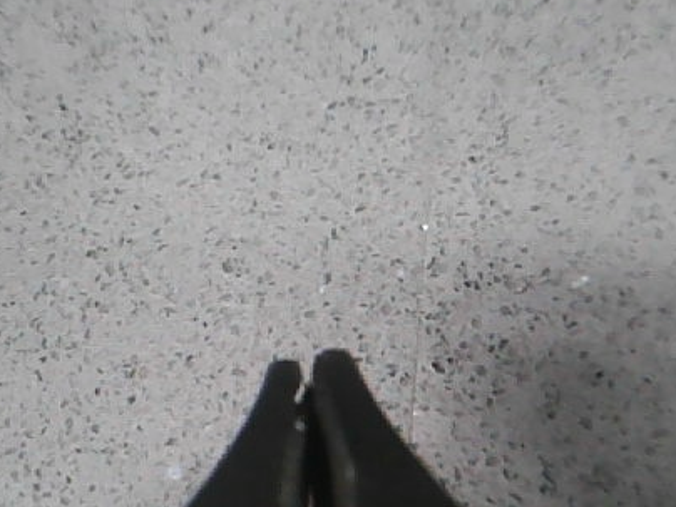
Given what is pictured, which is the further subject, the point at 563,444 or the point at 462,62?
the point at 462,62

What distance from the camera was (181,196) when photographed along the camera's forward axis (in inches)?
9.68

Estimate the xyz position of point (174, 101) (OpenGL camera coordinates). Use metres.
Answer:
(-0.051, 0.048, -0.255)

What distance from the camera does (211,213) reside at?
0.798 ft

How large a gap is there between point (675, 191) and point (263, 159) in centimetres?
11.6

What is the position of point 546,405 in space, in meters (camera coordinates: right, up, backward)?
(0.053, -0.039, -0.219)

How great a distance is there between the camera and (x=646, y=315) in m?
0.222

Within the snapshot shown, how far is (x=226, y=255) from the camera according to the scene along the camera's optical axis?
23.9 centimetres

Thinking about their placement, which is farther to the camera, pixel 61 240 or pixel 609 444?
pixel 61 240

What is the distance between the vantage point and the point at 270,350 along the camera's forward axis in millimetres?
230

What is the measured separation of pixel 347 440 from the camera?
9.0cm

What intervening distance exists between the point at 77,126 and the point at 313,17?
83 mm

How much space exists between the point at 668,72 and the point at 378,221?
94mm

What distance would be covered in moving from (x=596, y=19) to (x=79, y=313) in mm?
176

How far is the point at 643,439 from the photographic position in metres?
0.214

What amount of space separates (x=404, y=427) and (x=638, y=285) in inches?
2.86

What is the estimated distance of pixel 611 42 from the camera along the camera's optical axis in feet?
0.803

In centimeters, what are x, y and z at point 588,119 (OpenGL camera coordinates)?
(7.2, 3.9, -23.9)

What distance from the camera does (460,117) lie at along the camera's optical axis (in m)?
0.243

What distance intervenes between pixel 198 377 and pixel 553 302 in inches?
3.89
